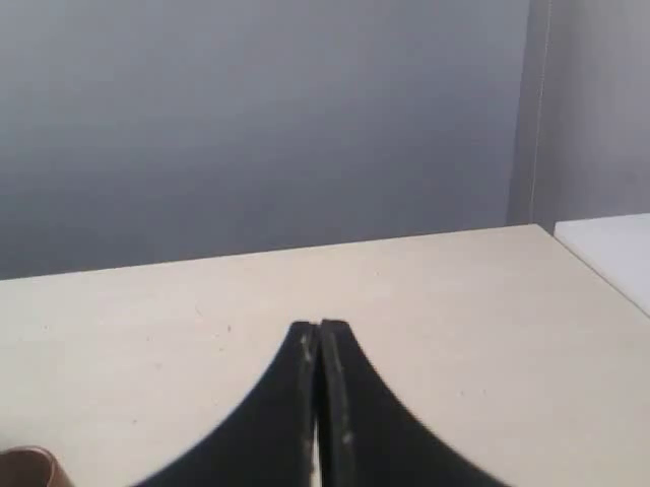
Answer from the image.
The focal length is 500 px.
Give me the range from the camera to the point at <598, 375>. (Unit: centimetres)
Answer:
45.7 centimetres, roughly.
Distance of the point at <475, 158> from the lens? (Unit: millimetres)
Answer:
993 millimetres, roughly.
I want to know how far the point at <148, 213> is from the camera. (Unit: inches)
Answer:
About 36.5 inches from the camera.
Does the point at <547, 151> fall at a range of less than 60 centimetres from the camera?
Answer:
No
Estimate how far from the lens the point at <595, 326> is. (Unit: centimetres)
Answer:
It's roughly 52.3 centimetres from the lens.
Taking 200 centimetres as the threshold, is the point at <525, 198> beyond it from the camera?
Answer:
No
